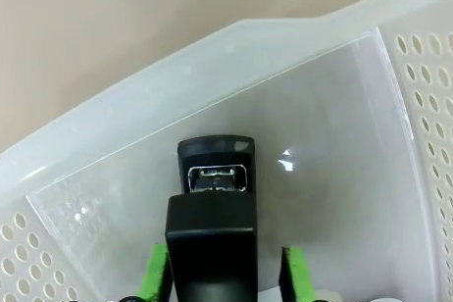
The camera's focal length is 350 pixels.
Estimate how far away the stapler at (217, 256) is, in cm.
11.3
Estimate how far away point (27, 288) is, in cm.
15.1
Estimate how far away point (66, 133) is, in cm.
16.2
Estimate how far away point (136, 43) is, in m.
0.148
